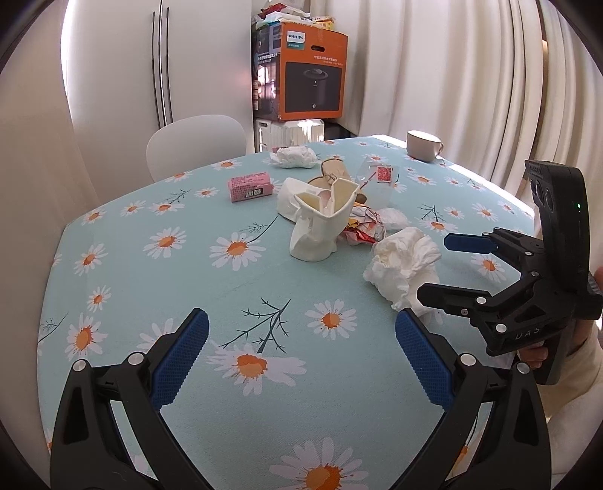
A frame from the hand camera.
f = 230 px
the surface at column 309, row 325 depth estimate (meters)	0.182
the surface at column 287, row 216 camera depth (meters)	0.291
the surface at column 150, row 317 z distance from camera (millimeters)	174
